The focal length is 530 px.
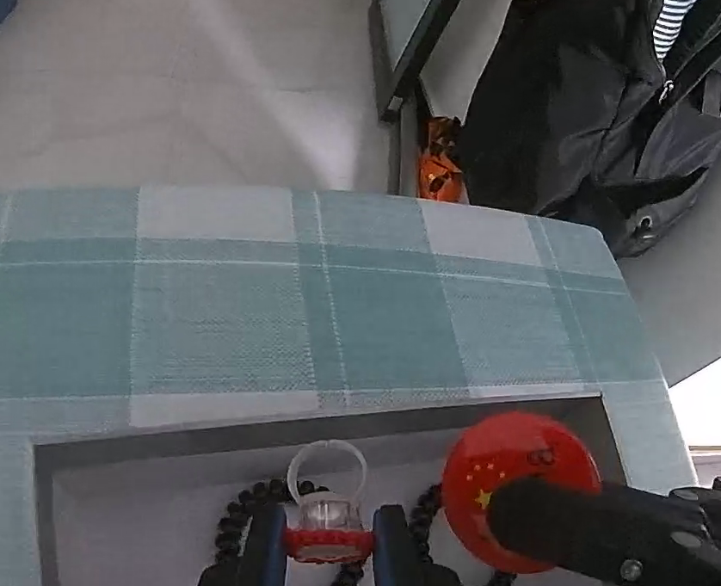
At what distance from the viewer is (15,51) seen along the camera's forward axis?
2.922ft

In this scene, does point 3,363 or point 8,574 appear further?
point 3,363

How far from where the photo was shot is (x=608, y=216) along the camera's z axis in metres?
0.424

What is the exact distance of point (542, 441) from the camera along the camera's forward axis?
12.0 centimetres

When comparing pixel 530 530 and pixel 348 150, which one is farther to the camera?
pixel 348 150

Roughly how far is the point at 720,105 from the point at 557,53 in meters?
0.144

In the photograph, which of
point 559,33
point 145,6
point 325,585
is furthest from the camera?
point 145,6

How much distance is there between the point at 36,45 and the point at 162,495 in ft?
3.872

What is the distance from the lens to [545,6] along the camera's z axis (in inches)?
19.08

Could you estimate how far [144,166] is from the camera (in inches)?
32.13

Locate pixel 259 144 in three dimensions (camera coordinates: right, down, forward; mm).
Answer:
(-178, -274, 932)

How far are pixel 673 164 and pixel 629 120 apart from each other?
2.23 inches

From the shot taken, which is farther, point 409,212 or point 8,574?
point 409,212

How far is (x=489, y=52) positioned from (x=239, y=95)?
1.613 feet

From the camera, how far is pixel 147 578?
143 millimetres

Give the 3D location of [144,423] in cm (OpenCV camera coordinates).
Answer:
(-7.7, 4.5, 17.3)

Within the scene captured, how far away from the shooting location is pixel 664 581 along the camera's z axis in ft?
0.271

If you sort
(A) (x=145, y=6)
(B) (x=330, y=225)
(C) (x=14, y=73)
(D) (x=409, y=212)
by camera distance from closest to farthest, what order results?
(B) (x=330, y=225) → (D) (x=409, y=212) → (C) (x=14, y=73) → (A) (x=145, y=6)

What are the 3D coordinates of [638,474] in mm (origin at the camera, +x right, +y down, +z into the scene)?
(151, 89, 243)

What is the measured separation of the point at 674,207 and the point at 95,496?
481 mm

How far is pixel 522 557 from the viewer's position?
11.6 cm

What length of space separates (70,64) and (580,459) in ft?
3.775

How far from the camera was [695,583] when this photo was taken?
0.075 m
